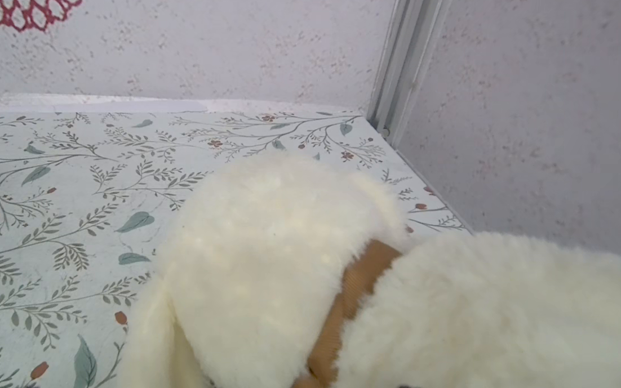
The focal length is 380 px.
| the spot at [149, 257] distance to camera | 10.2 in. |
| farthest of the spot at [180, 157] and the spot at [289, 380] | The spot at [180, 157]. |
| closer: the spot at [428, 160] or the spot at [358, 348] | The spot at [358, 348]. |
